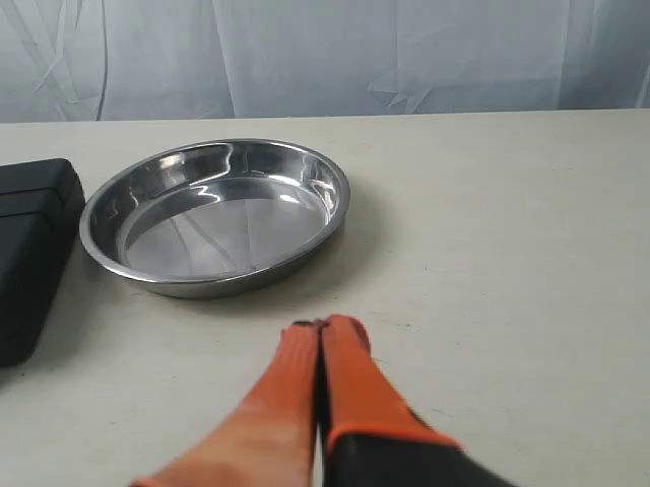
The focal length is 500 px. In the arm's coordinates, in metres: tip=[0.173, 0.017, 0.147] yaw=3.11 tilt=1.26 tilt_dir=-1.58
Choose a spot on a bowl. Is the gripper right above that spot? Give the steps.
Bowl: at (218, 212)
Spot straight below the gripper: below the picture
Offset right in the picture ≈ -0.113 m
Offset up in the picture ≈ 0.326 m
Picture right, in the arm's axes = (cos(yaw), sin(yaw)) = (cos(3.11), sin(3.11)) = (-1.000, 0.032)
Picture up, in the arm's axes = (-sin(yaw), cos(yaw)) = (-0.032, -1.000)
Move = offset right × picture right + offset up × picture up = -0.113 × (-1.000, 0.032) + 0.326 × (-0.032, -1.000) = (0.103, -0.330) m
Target = tip + move = (0.173, 0.017) + (0.103, -0.330) = (0.276, -0.313) m
Distance to move = √(0.103² + (-0.330)²) = 0.346 m
Lined up (within 0.02 m)? 0.346 ≥ 0.02, so no
